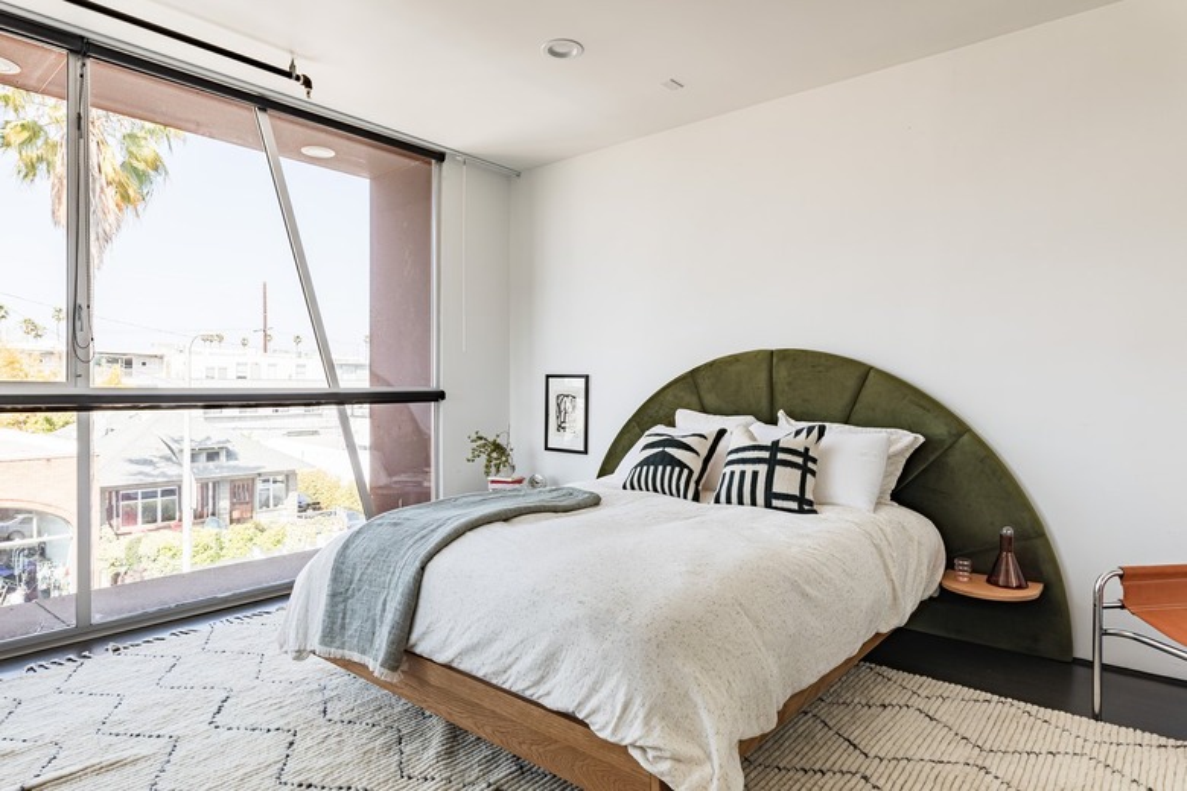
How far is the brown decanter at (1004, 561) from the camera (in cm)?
283.4
